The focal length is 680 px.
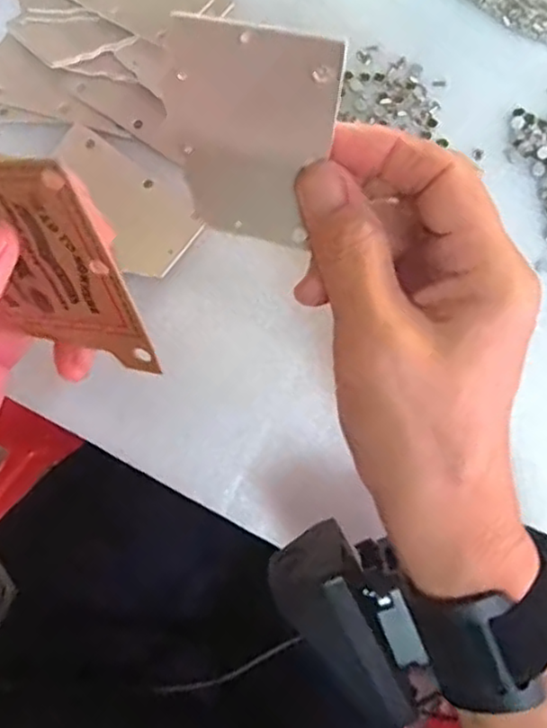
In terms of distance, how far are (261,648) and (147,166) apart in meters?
0.288

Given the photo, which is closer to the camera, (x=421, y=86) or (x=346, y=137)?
(x=346, y=137)

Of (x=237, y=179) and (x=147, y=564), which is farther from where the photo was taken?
(x=147, y=564)

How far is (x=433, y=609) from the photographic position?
0.228 m

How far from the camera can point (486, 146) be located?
339 millimetres

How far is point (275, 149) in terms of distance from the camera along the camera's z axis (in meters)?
0.218

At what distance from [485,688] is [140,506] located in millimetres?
310

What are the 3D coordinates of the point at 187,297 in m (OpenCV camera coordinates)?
(-0.041, -0.032, 0.317)

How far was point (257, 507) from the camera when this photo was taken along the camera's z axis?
1.001 ft

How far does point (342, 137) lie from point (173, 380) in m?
0.149

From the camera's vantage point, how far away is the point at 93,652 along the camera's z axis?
0.391 metres

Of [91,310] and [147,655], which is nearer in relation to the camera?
[91,310]

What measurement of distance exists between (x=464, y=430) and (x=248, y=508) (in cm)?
13.0

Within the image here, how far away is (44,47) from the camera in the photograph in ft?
1.082

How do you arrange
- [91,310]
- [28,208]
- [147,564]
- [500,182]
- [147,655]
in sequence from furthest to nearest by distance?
[147,564] → [147,655] → [500,182] → [91,310] → [28,208]

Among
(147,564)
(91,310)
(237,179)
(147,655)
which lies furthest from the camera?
(147,564)

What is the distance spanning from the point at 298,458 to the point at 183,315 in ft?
0.276

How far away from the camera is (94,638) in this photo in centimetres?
39.9

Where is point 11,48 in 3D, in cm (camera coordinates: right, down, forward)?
(-13.9, -16.7, 33.3)

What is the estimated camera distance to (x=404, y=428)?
20.3 cm

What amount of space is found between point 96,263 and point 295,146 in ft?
0.251

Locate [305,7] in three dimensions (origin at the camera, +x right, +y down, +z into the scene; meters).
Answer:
(0.018, -0.201, 0.359)

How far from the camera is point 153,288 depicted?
0.316m
